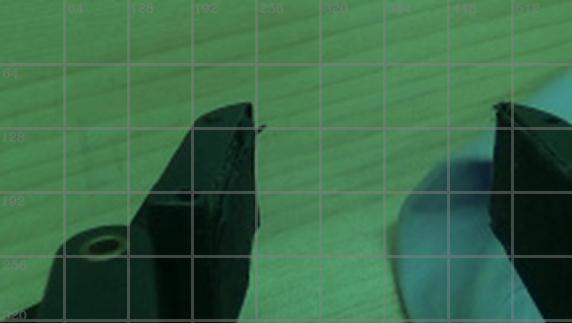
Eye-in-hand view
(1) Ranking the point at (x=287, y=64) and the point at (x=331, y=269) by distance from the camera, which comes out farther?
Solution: The point at (x=287, y=64)
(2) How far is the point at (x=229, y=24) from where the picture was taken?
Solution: 20.0 cm
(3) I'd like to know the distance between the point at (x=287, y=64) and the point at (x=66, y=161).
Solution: 7.6 cm
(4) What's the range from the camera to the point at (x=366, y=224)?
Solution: 16.6 cm
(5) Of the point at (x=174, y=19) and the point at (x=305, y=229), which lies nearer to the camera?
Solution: The point at (x=305, y=229)
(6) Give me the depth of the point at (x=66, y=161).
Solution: 17.2 cm
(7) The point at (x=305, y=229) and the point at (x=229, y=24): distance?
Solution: 8.0 cm
